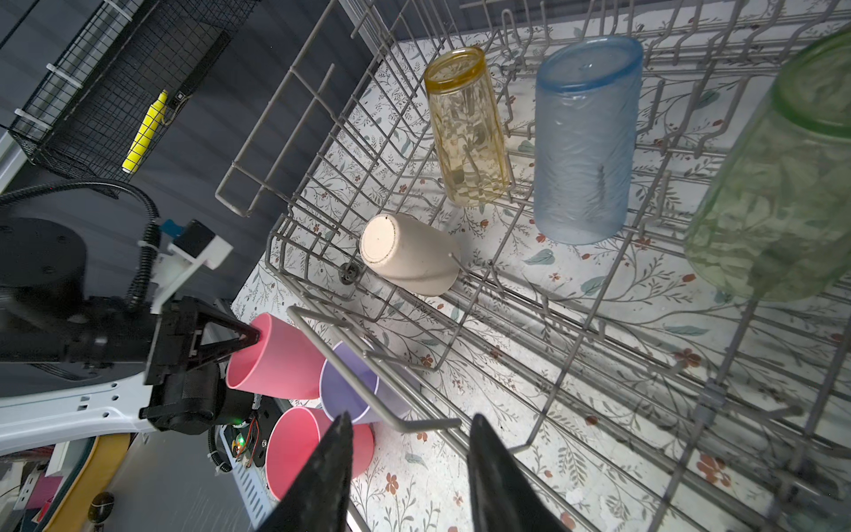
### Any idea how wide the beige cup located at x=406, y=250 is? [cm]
about 6.5 cm

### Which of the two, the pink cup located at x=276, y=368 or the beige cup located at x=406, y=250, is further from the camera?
the pink cup

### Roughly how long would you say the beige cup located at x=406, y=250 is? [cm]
about 11.6 cm

